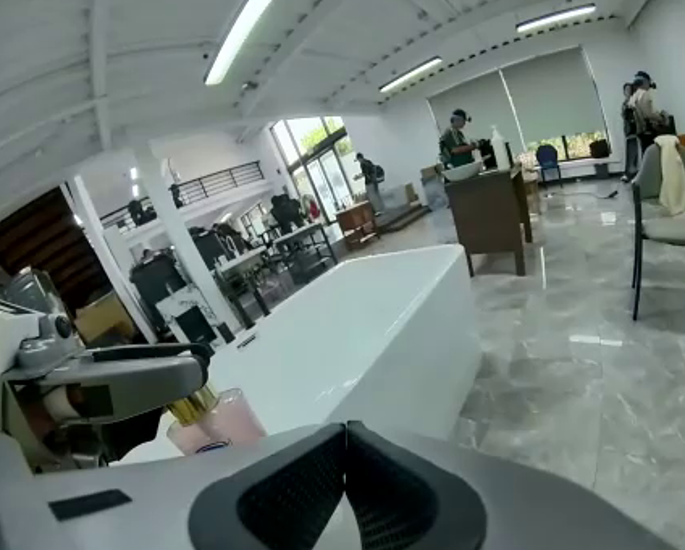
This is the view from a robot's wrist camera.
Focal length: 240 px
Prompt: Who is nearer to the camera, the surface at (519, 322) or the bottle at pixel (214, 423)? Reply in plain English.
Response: Weighing the surface at (519, 322) against the bottle at pixel (214, 423) for camera distance, the nearer is the bottle at pixel (214, 423).

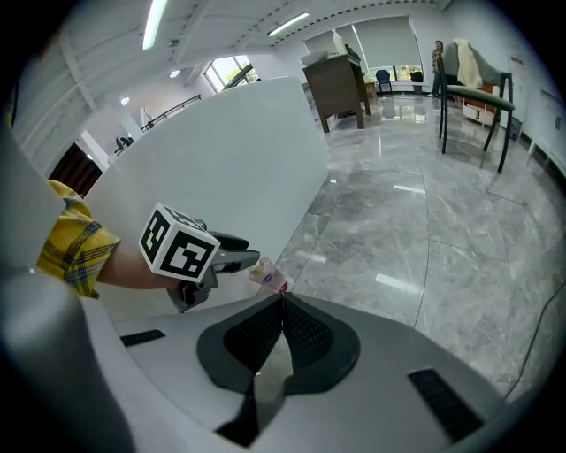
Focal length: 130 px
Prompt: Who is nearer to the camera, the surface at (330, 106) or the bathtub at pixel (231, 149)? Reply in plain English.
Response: Weighing the surface at (330, 106) against the bathtub at pixel (231, 149) for camera distance, the nearer is the bathtub at pixel (231, 149).

